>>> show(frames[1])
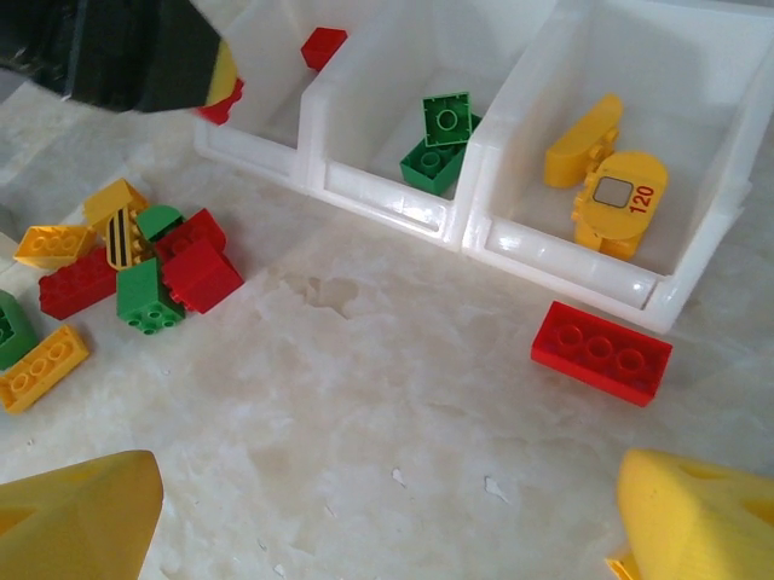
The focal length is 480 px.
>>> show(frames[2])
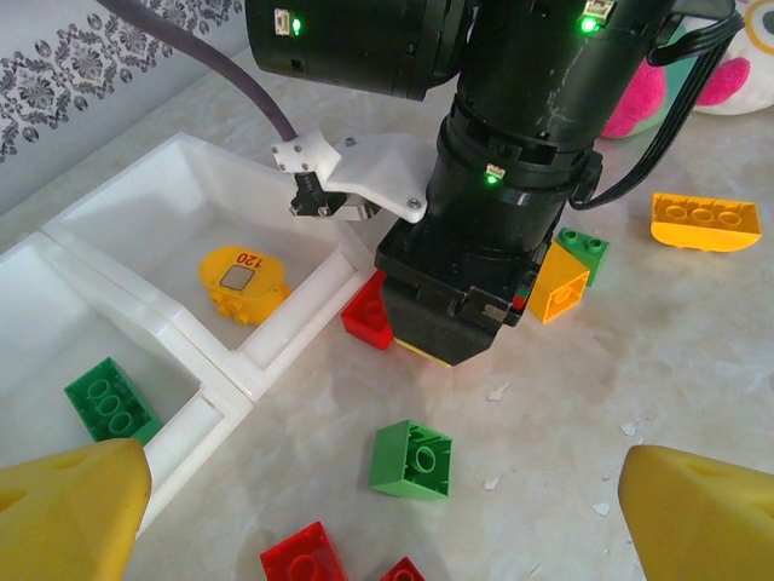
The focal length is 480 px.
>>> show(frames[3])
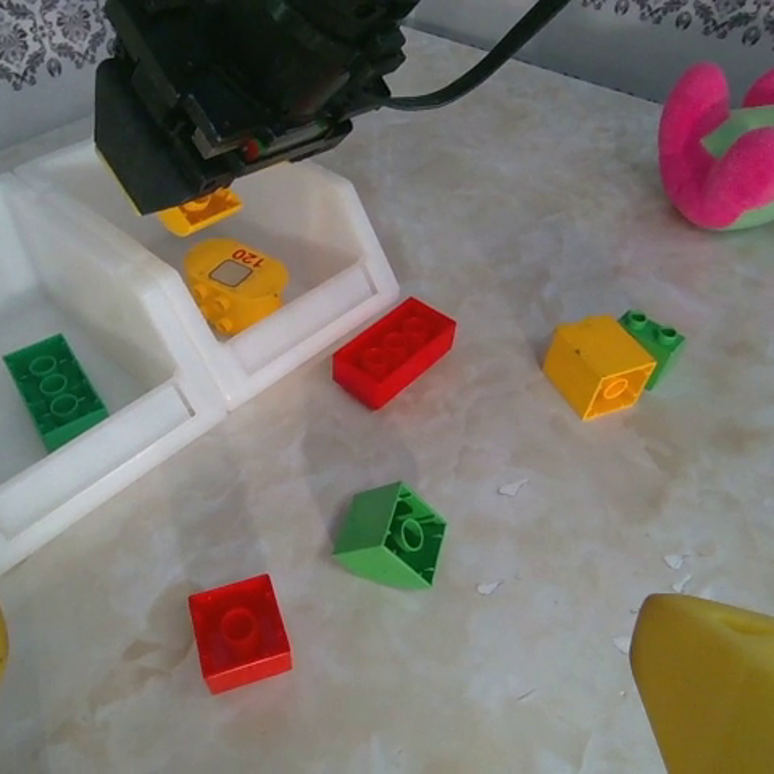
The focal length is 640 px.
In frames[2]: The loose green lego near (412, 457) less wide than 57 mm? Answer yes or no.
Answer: Yes
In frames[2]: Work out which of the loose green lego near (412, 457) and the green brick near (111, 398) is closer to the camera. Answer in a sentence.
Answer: The loose green lego is closer.
